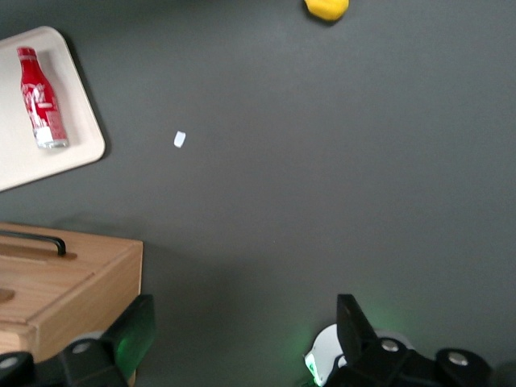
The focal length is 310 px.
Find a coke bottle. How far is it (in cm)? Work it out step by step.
Location: (39, 98)
Opposite edges: (25, 47), (53, 147)
Apparent span = sqrt((53 - 25)^2 + (147 - 47)^2) = 104 px
True span ≈ 18.9 cm
Depth = focal length * true span / apparent span = 310 * 18.9 / 104 = 56.3 cm
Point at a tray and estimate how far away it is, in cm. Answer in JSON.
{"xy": [24, 161], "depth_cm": 65.3}
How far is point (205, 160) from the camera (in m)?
0.647
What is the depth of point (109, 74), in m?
0.623
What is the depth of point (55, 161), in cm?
65.2
